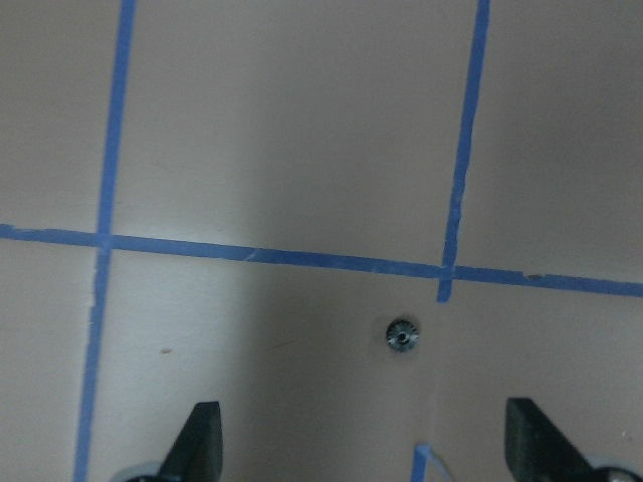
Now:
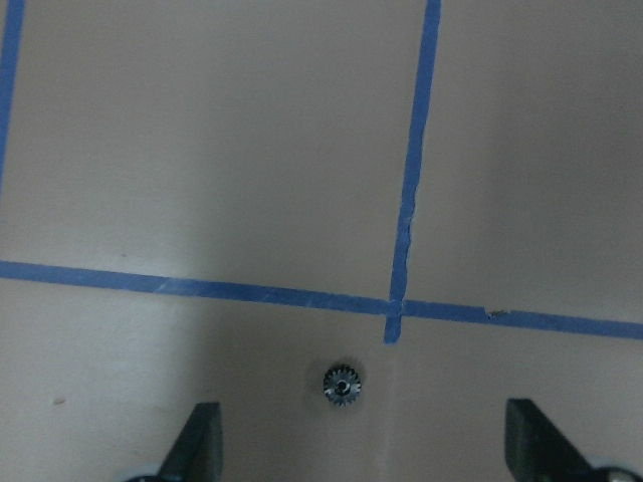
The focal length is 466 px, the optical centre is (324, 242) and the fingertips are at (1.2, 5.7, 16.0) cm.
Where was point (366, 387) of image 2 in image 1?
[421, 338]
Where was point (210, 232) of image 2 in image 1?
[290, 209]
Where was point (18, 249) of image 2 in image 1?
[132, 225]
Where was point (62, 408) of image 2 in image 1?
[168, 356]
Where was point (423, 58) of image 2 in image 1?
[473, 59]
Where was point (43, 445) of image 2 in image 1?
[152, 388]
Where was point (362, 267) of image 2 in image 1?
[418, 238]
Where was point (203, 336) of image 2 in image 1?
[286, 297]
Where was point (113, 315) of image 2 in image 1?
[210, 280]
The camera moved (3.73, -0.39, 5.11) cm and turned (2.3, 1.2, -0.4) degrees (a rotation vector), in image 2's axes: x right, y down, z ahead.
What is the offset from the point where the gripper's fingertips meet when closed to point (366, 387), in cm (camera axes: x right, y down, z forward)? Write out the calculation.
Same point in image 1: (421, 338)
Lens distortion: small
With the camera's turn undone = (421, 338) rotated by (-2.3, -1.2, 0.4) degrees = (411, 358)
Parallax in x = 411 - 366 = 45 px
Pixels from centre = 411 - 324 = 87 px
Depth = (focal length · move right - pixels from centre · move ahead) / parallax = (466 · 3.73 - 87 · 5.11) / 45 = (1738.18 - 444.57) / 45 = 1293.61 / 45 = 28.7 cm
Right of the camera = (x - centre x) · depth / focal length = (366 - 324) · 28.7 / 466 = 2.6 cm
Down from the camera = (y - centre y) · depth / focal length = (387 - 242) · 28.7 / 466 = 8.9 cm
Offset = (right, down, depth) - fingertips = (2.6, 8.9, 28.7) - (1.2, 5.7, 16.0) = (1.4, 3.2, 12.7) cm
Would closing now pinch that exact spot? no
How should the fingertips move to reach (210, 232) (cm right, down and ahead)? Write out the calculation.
Same point in image 1: (290, 209)
Lens distortion: small
With the camera's turn undone = (290, 209) rotated by (-2.3, -1.2, 0.4) degrees = (280, 227)
Parallax in x = 280 - 210 = 70 px
Pixels from centre = 280 - 324 = -44 px
Depth = (focal length · move right - pixels from centre · move ahead) / parallax = (466 · 3.73 - (-44) · 5.11) / 70 = (1738.18 - (-224.84)) / 70 = 1963.02 / 70 = 28.0 cm
Right of the camera = (x - centre x) · depth / focal length = (210 - 324) · 28.0 / 466 = -6.8 cm
Down from the camera = (y - centre y) · depth / focal length = (232 - 242) · 28.0 / 466 = -0.6 cm
Offset = (right, down, depth) - fingertips = (-6.8, -0.6, 28.0) - (1.2, 5.7, 16.0) = (-8.0, -6.3, 12.0) cm
Would closing now pinch that exact spot? no
